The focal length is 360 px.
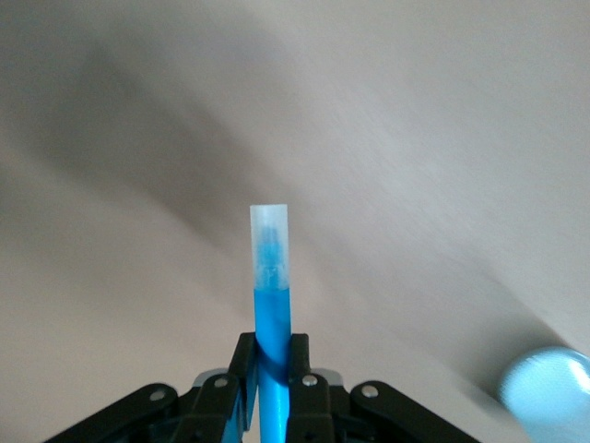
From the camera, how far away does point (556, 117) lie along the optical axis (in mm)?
238

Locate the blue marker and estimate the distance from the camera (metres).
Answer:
(271, 277), 0.141 metres

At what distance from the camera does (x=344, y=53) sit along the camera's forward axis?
224mm

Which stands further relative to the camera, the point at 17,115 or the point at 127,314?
the point at 127,314

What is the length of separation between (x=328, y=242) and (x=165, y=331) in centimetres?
15.1

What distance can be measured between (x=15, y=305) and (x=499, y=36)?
39.7cm

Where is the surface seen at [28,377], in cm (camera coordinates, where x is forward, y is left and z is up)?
(30.0, 22.8, -13.1)

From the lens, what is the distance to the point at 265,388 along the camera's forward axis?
5.62 inches

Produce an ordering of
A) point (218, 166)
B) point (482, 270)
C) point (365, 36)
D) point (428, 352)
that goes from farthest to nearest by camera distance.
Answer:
point (428, 352) → point (482, 270) → point (218, 166) → point (365, 36)

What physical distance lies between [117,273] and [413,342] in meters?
0.242

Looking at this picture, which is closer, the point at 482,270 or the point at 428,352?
the point at 482,270

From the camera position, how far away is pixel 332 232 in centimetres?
26.2

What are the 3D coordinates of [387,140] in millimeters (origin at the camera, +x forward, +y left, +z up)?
(241, -61, 56)

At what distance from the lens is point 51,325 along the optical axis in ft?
0.931

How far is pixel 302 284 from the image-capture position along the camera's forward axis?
10.83 inches

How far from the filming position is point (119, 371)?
0.981 feet

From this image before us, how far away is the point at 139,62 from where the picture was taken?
0.734 ft

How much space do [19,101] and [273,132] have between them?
165 mm
